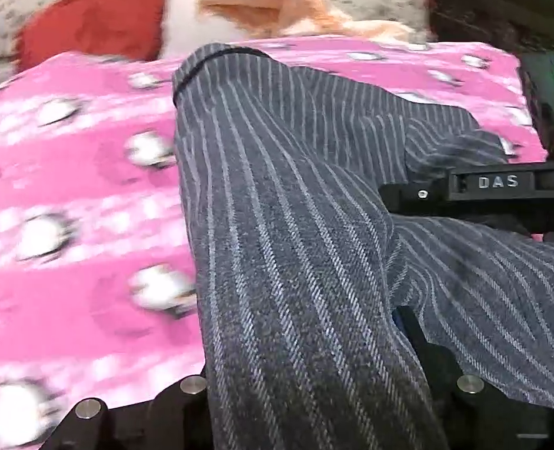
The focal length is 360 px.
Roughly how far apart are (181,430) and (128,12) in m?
0.890

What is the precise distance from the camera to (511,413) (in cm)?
6.2

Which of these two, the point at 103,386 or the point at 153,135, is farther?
the point at 153,135

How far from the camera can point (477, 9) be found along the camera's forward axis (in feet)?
2.913

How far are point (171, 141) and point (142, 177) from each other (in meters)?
0.045

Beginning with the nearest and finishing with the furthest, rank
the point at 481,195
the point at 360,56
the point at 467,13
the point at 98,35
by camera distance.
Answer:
1. the point at 481,195
2. the point at 360,56
3. the point at 98,35
4. the point at 467,13

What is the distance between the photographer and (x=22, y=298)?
0.193 metres

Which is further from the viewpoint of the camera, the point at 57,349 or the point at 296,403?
the point at 57,349

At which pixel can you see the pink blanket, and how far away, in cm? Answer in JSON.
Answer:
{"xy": [40, 211], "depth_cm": 24.5}

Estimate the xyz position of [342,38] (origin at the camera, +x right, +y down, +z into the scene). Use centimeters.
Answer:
(9.9, -30.6, 53.2)

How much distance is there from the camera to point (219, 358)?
88 millimetres

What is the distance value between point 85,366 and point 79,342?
1.7cm

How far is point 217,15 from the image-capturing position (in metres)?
0.693

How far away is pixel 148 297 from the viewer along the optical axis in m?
0.201

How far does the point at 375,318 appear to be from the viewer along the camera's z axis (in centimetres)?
9.0

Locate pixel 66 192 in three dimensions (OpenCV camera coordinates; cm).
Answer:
(-17.3, -2.7, 26.0)

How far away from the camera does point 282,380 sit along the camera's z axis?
0.265ft

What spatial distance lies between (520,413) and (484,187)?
0.377ft
